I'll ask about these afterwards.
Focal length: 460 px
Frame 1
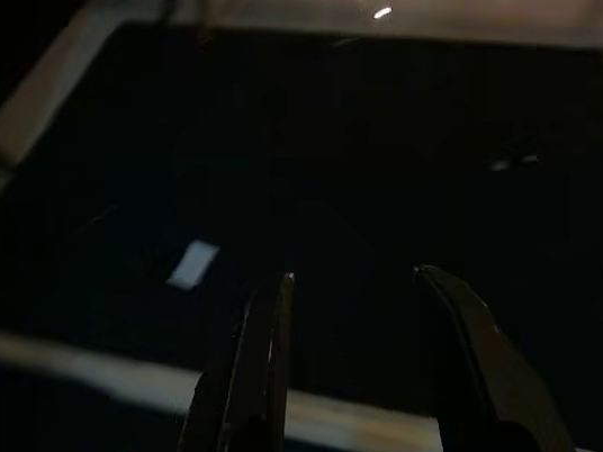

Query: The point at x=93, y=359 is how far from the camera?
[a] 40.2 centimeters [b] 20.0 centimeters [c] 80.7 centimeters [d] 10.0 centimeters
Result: [c] 80.7 centimeters
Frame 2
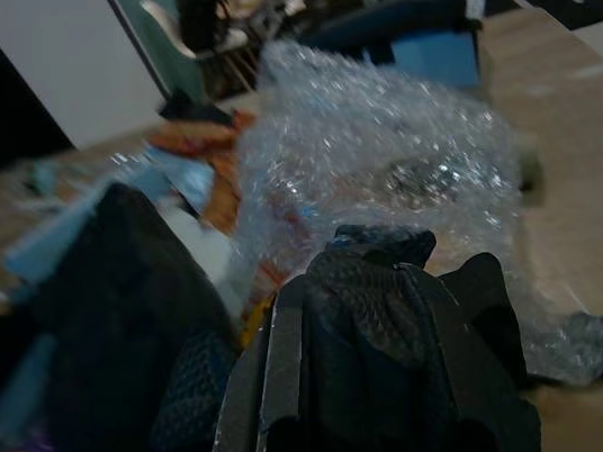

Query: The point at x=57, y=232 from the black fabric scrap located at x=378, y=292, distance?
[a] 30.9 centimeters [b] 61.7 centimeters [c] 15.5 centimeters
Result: [a] 30.9 centimeters
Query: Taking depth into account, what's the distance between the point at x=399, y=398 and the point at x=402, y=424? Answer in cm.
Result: 0.4 centimeters.
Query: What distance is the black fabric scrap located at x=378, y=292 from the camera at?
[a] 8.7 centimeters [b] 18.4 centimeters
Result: [a] 8.7 centimeters
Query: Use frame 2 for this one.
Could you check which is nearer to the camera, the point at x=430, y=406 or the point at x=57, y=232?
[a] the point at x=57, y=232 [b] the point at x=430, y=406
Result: [b] the point at x=430, y=406
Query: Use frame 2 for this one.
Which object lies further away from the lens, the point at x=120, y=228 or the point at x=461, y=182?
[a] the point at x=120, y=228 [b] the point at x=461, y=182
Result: [a] the point at x=120, y=228
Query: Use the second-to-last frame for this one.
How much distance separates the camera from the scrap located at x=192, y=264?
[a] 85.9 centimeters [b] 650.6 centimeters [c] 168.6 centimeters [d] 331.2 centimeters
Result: [a] 85.9 centimeters
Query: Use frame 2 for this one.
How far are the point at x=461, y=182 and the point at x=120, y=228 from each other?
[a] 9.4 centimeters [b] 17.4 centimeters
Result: [b] 17.4 centimeters
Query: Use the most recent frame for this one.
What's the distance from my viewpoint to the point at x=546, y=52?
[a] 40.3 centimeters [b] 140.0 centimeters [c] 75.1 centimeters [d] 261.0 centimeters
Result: [a] 40.3 centimeters
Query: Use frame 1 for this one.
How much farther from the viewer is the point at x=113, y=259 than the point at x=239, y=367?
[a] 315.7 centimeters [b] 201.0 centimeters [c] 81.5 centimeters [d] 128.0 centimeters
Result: [c] 81.5 centimeters
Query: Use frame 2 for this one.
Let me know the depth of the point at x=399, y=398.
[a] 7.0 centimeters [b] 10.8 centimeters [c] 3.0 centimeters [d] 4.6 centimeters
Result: [a] 7.0 centimeters
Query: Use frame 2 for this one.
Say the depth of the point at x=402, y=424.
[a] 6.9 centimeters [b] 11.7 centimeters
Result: [a] 6.9 centimeters
